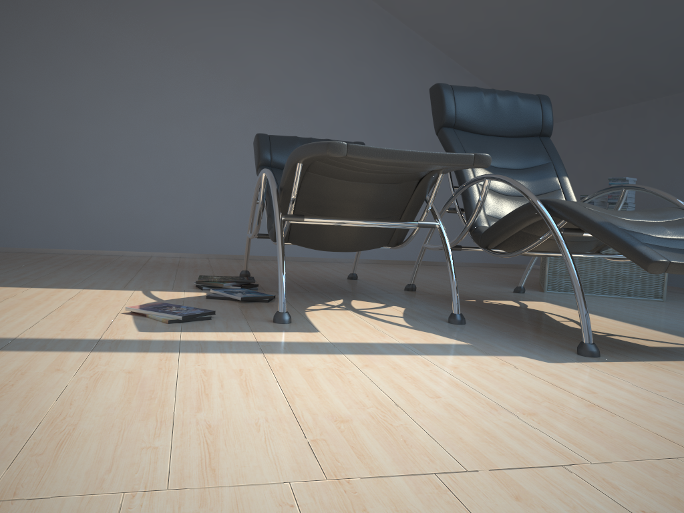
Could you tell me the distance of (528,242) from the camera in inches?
110

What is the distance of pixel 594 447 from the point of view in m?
1.17

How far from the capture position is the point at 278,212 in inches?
102

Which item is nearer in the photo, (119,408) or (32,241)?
(119,408)

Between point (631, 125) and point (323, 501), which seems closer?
point (323, 501)

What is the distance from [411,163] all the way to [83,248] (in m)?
4.00

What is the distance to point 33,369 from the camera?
152 cm

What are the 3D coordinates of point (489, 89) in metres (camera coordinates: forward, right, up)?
(3.51, 0.87, 0.99)

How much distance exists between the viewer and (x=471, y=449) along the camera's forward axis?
3.70ft

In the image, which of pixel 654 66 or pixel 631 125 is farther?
pixel 631 125

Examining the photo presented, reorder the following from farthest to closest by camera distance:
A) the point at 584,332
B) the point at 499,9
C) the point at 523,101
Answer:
the point at 499,9, the point at 523,101, the point at 584,332

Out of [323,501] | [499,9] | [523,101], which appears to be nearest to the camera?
[323,501]

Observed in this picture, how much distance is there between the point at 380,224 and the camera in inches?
106

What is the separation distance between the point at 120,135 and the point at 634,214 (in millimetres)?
4314

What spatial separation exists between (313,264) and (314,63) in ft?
6.28

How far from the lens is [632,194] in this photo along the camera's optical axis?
13.2 feet

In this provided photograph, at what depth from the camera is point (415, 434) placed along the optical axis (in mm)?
1192

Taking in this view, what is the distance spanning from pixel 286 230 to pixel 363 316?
1.80 ft

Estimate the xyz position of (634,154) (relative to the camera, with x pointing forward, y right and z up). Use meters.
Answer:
(4.93, 2.43, 0.85)

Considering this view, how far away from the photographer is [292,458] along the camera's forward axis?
1.04m

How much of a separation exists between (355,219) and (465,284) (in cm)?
186

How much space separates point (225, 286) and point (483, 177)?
4.89ft

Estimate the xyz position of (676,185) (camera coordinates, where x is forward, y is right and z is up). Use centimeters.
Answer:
(448, 253, 54)
